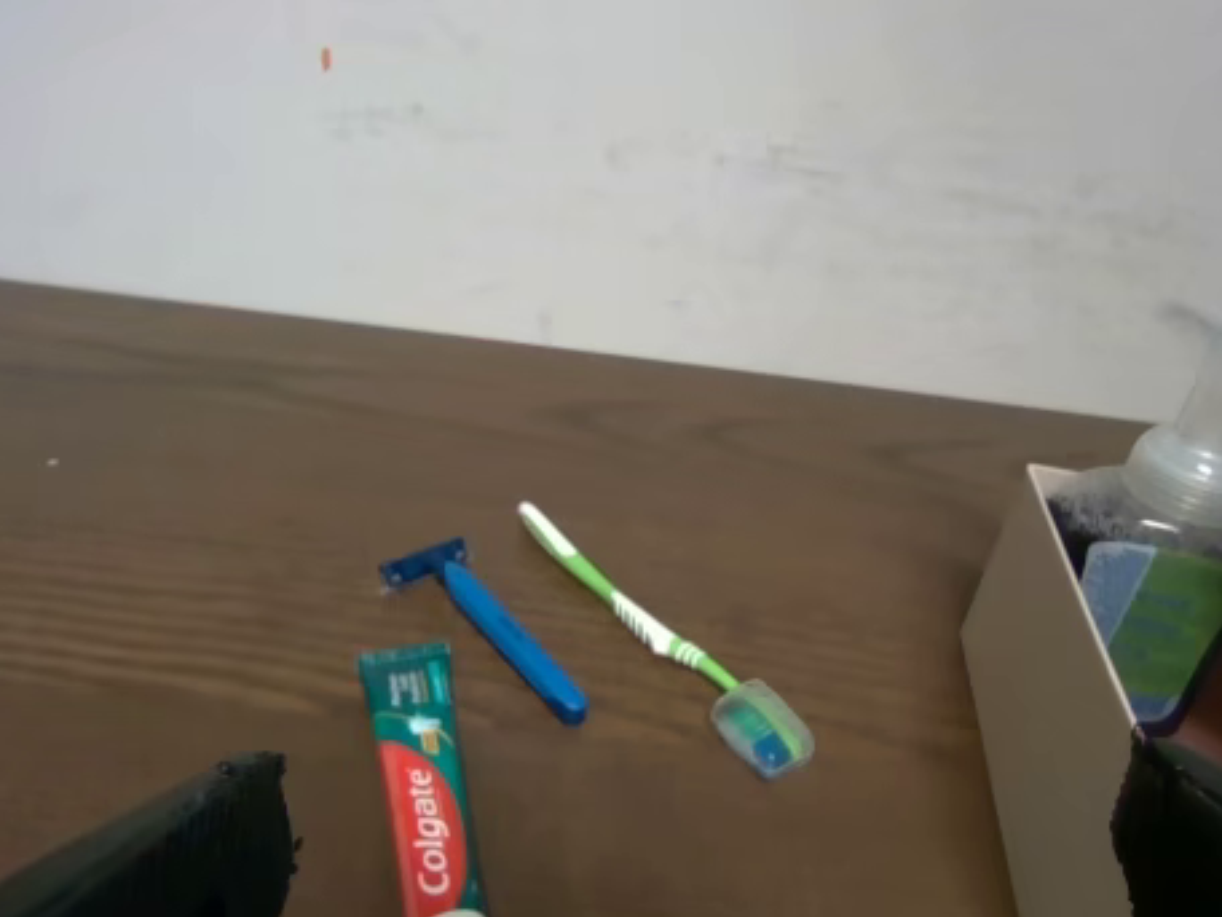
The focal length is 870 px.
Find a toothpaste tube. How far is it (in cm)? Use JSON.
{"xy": [403, 674], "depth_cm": 31.9}
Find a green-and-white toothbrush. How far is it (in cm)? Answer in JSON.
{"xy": [762, 725], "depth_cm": 31.8}
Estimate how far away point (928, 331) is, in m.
0.62
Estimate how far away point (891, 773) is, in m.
0.33
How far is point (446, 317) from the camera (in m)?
0.60
